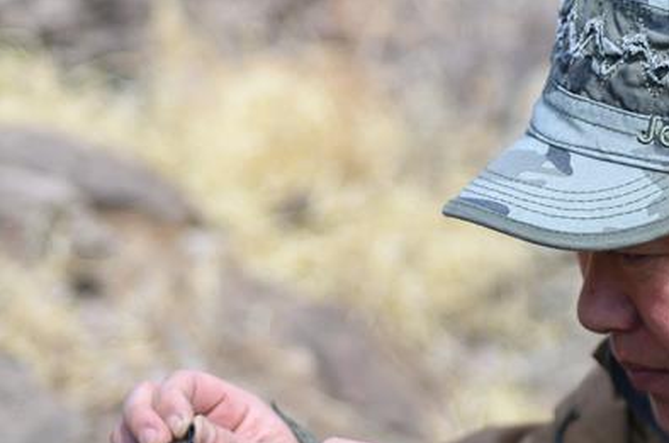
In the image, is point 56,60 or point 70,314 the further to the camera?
point 56,60

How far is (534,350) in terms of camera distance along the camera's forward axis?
26.1 feet

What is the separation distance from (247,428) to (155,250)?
4101mm

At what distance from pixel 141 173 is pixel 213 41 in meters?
2.88

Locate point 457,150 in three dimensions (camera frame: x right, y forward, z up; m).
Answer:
(0.68, 9.11, 0.39)

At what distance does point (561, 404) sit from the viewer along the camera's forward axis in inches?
128

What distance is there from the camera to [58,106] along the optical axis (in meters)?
7.92

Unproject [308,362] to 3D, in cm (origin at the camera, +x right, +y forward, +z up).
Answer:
(-10, 663, -56)

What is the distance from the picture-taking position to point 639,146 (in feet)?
8.02

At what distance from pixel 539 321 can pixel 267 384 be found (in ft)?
7.35

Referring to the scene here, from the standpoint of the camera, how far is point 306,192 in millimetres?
8352

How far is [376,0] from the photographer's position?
10751 millimetres

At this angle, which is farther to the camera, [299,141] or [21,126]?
[299,141]

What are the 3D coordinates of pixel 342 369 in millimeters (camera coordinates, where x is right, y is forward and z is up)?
(31, 6746, -602)

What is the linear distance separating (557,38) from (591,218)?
16.6 inches

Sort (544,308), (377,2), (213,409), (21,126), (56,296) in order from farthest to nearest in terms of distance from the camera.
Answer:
1. (377,2)
2. (544,308)
3. (21,126)
4. (56,296)
5. (213,409)

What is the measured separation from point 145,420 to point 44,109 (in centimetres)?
547

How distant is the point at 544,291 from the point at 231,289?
2.02 m

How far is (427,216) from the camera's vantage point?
27.6 ft

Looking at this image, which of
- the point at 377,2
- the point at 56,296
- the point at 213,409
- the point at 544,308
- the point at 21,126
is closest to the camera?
the point at 213,409

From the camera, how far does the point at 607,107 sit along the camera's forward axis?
249cm

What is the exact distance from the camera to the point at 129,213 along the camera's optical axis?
6678mm

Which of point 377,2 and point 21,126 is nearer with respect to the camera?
point 21,126
